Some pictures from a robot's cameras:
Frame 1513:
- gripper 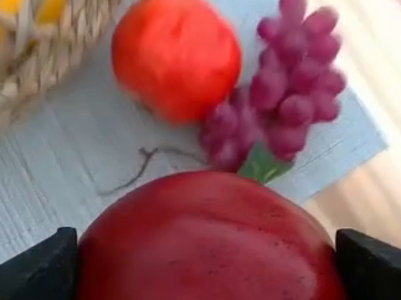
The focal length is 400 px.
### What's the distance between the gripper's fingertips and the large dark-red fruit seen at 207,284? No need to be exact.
1 in

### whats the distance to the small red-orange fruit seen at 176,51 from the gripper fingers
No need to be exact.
5 in

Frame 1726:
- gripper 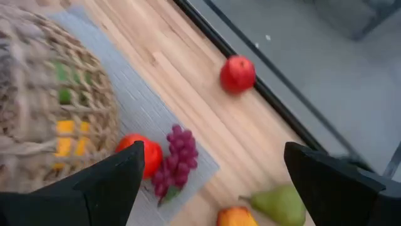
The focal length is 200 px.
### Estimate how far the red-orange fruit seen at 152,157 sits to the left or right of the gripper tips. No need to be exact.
3 in to the left

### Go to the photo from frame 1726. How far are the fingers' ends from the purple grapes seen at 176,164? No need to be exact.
10 in

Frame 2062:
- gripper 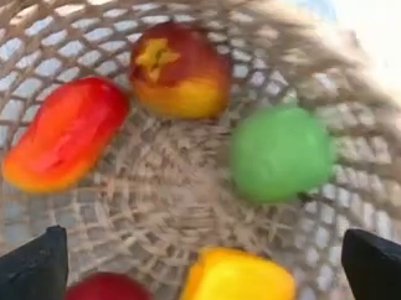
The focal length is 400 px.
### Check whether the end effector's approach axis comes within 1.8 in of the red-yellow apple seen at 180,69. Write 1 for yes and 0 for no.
1

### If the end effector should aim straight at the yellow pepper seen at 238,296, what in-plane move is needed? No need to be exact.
1 in to the right, 5 in down

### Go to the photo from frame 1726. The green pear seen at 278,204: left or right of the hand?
Right

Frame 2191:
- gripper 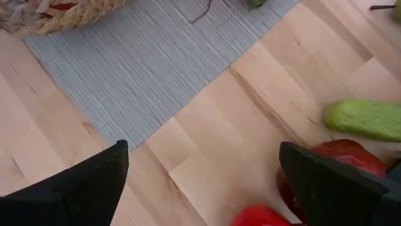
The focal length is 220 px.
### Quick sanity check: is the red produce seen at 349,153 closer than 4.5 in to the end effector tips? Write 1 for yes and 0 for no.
0

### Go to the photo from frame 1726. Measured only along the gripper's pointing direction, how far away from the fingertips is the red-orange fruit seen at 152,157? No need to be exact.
7 in

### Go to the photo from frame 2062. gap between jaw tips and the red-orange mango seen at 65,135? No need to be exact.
8 in

